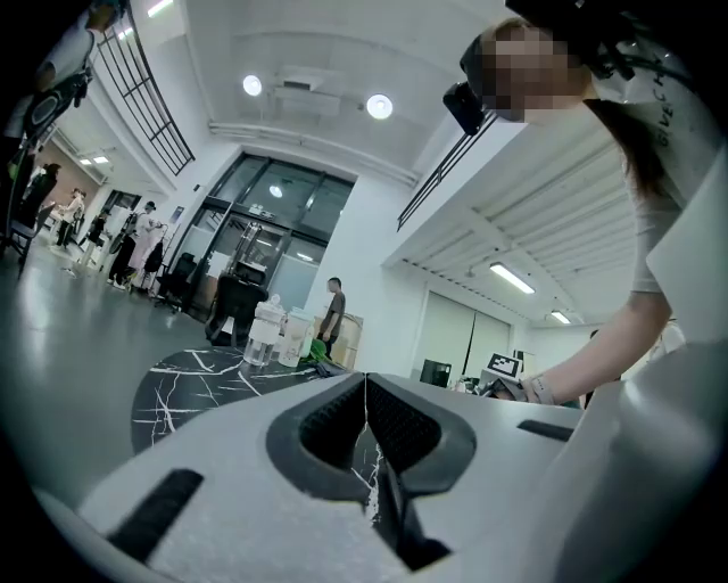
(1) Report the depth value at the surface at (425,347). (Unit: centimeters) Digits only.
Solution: 359.1
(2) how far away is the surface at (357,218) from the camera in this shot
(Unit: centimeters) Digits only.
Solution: 359.5
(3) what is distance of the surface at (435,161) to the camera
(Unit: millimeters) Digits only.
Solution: 3183
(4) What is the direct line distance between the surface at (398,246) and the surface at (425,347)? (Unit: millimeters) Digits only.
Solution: 2307
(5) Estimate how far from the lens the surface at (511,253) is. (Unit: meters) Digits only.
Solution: 2.043
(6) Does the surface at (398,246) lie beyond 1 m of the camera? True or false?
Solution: True.
